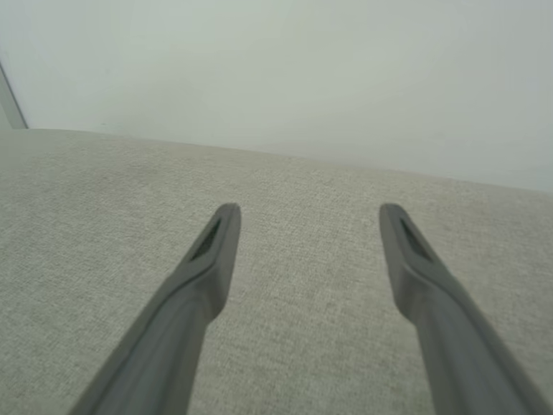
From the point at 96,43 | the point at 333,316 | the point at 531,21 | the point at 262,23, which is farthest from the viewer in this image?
the point at 96,43

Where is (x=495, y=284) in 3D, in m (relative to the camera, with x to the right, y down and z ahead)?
(0.122, 0.043, 0.186)

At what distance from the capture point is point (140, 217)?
0.884ft

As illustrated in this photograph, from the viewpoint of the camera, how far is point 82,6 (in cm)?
62.6

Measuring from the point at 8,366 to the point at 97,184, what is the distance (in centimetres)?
18.7

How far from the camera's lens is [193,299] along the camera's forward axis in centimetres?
7.6

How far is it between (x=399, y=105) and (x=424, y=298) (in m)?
0.435

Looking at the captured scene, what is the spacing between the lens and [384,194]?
0.287 meters

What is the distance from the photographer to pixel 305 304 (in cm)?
18.4

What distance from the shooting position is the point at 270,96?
54.1 cm

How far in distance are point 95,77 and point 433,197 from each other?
686 millimetres

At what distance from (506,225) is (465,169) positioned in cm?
24.4

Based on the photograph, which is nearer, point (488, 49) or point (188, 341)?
point (188, 341)

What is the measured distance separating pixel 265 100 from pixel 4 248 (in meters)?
0.397

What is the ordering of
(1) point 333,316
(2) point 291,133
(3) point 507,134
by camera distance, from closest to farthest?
(1) point 333,316 < (3) point 507,134 < (2) point 291,133

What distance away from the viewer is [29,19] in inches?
27.78

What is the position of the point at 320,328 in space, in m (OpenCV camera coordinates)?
(0.021, 0.059, 0.170)

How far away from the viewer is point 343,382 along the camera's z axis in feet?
0.480

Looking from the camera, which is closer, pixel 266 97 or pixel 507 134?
pixel 507 134

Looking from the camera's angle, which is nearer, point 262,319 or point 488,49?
point 262,319

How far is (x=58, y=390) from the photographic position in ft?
0.509

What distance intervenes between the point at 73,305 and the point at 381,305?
6.50 inches

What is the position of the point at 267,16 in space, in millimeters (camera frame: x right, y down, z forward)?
(-13, -269, 483)
